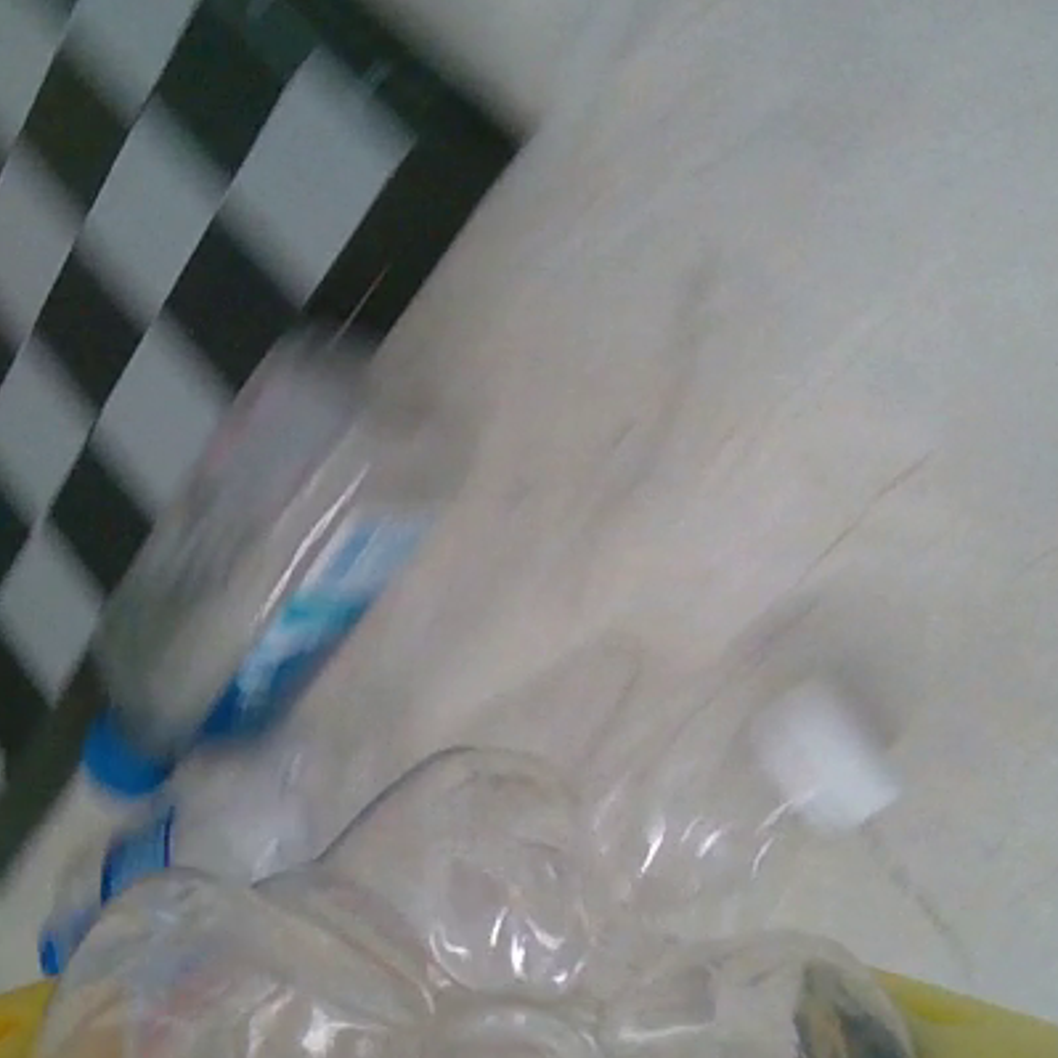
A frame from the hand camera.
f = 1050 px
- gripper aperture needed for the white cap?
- 0.023 meters.
